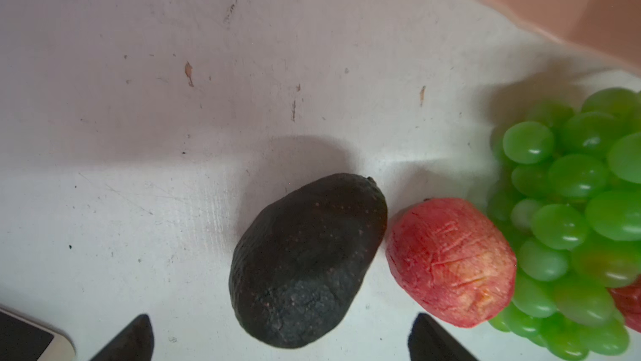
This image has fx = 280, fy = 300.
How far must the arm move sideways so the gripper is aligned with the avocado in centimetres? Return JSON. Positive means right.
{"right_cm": 1.3}
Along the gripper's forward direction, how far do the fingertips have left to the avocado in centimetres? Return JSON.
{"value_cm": 3.2}
